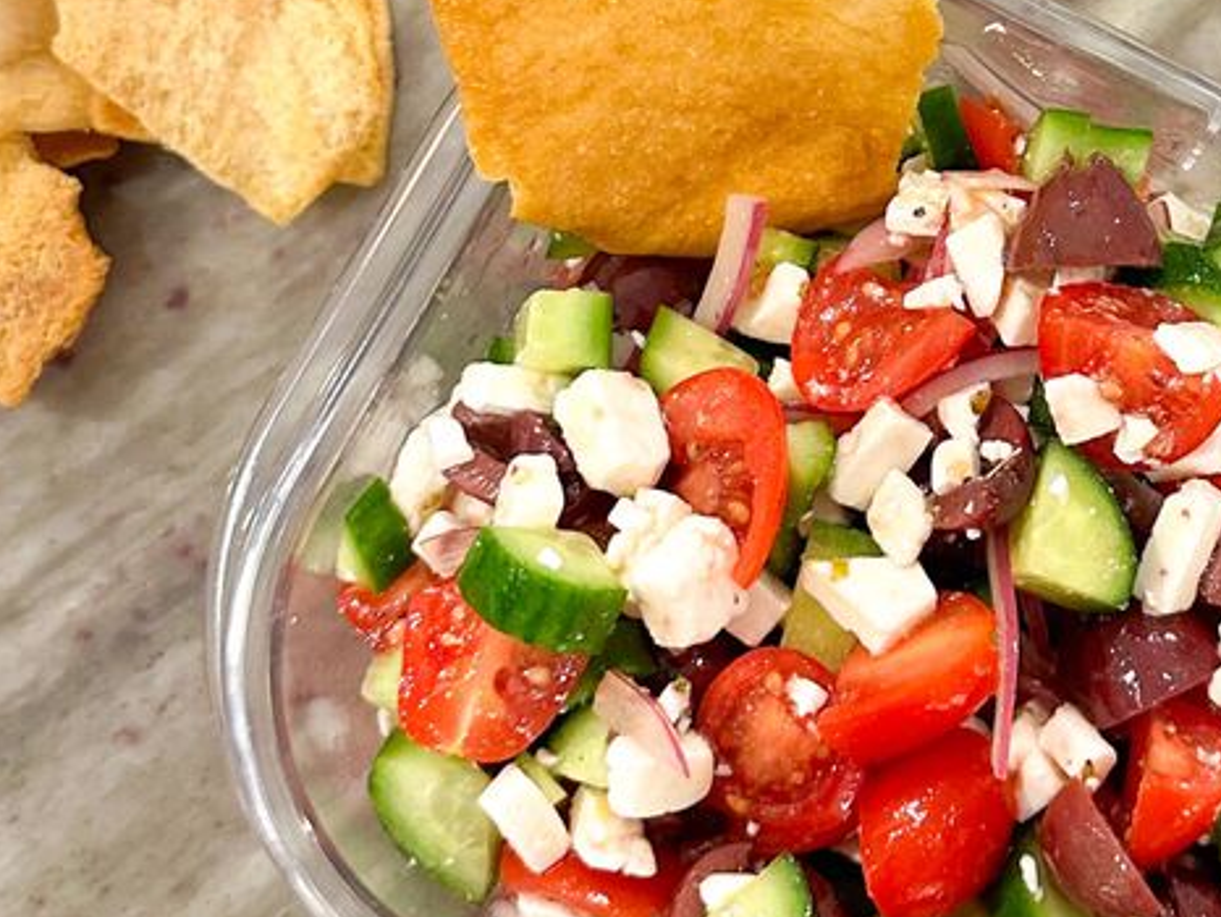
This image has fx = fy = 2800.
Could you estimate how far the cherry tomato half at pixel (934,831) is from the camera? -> 381mm
